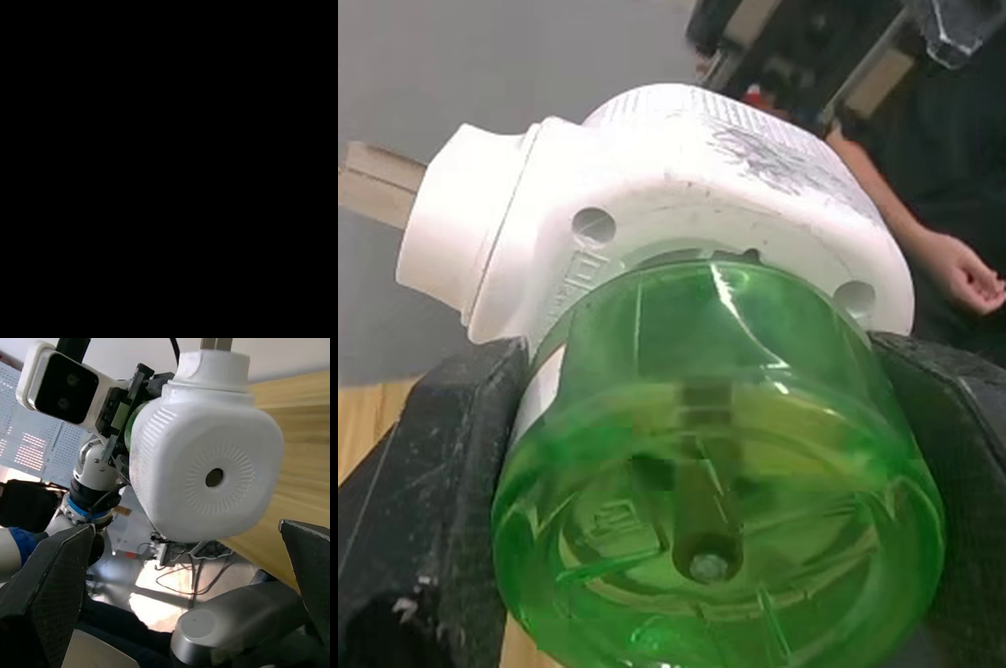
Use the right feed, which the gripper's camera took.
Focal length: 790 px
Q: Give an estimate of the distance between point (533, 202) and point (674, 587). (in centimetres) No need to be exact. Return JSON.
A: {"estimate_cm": 5}
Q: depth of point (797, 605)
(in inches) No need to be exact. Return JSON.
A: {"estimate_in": 3}
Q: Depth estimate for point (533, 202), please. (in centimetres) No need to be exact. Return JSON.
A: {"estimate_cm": 10}
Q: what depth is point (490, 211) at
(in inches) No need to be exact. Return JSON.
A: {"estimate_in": 4}
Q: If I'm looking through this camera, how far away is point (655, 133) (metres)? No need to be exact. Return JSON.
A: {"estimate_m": 0.10}
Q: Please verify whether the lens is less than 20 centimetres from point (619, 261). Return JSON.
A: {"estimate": true}
